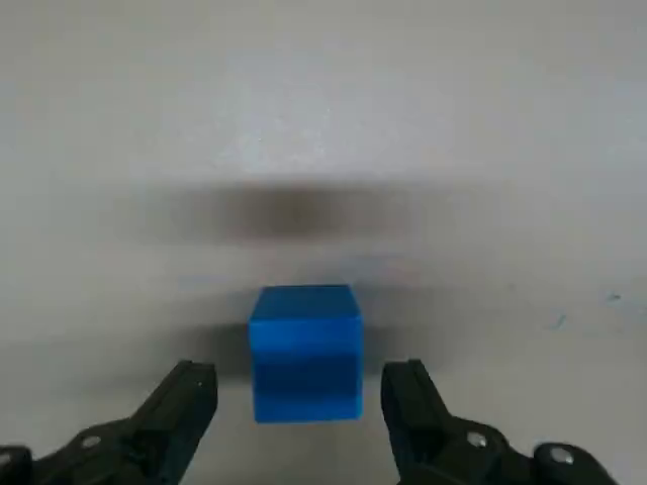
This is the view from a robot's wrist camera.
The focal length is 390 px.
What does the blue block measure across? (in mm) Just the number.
47
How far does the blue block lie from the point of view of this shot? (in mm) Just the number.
165
